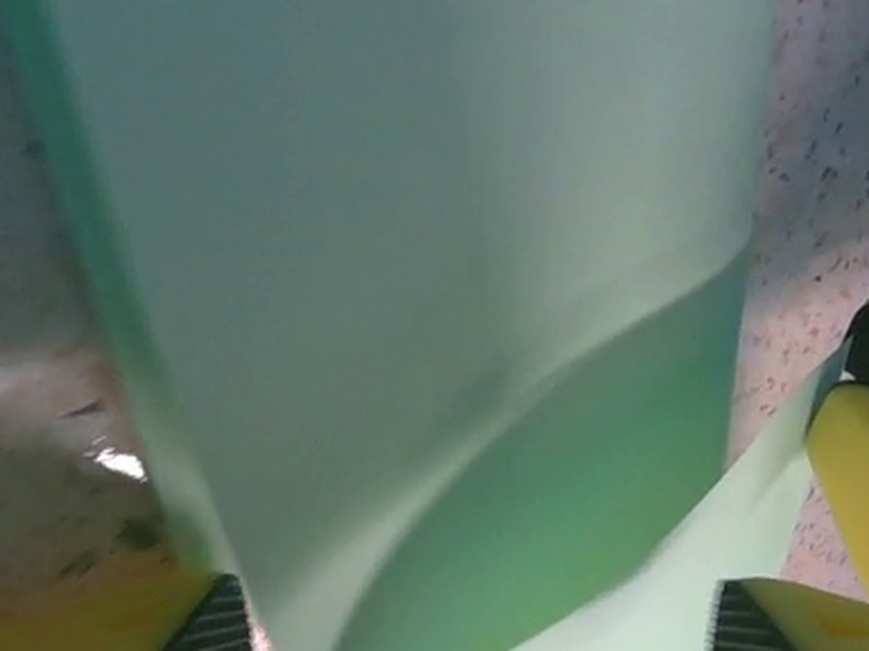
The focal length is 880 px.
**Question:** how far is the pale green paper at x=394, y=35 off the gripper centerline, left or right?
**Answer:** left by 9 mm

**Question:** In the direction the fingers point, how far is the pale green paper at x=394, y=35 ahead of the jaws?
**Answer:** approximately 20 mm

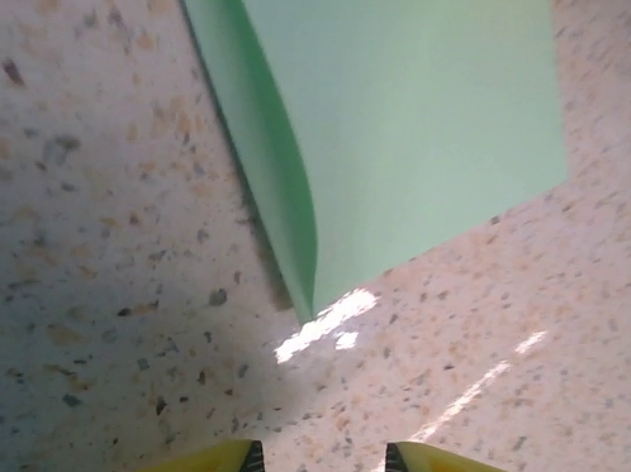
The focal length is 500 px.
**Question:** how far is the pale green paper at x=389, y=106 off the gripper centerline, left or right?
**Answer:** right by 13 mm

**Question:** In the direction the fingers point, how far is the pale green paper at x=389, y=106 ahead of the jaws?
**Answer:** approximately 46 mm

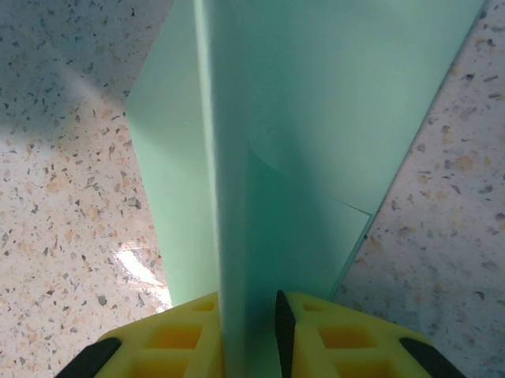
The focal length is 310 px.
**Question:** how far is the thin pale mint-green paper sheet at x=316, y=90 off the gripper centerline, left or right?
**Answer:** right by 18 mm

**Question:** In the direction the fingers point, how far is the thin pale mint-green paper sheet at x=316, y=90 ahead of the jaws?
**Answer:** approximately 32 mm

